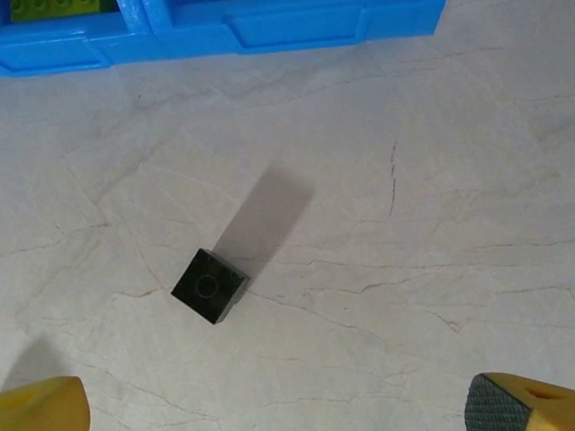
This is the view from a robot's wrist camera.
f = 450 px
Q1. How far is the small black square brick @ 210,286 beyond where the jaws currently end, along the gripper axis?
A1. ~14.8 cm

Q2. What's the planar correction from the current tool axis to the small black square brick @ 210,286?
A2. left 3.7 cm, then down 6.9 cm

